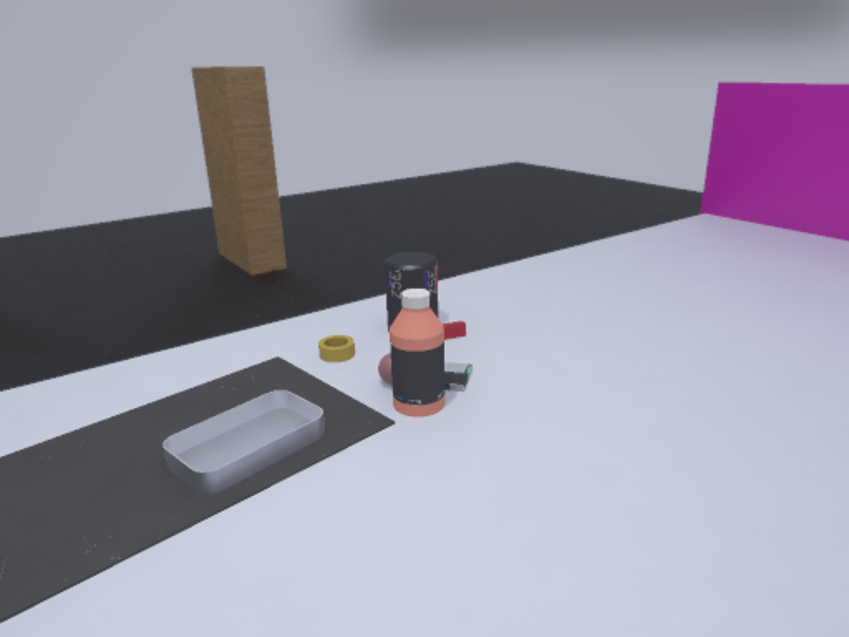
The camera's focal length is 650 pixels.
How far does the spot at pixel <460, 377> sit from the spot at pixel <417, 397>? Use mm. 90 millimeters
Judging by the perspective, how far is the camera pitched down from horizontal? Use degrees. 22 degrees
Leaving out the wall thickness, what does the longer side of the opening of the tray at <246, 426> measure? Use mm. 144 millimeters
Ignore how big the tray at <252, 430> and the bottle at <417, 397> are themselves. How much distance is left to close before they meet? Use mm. 86 millimeters
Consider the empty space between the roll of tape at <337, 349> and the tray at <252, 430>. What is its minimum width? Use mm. 129 millimeters
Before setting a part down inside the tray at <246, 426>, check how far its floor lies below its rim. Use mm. 22 millimeters
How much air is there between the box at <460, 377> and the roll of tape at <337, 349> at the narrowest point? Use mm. 128 millimeters
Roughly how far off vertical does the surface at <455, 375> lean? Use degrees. 88 degrees
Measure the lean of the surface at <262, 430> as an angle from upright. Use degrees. 90 degrees
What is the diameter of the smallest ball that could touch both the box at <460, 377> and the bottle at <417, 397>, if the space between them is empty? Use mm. 8 millimeters
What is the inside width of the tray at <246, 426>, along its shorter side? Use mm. 84 millimeters
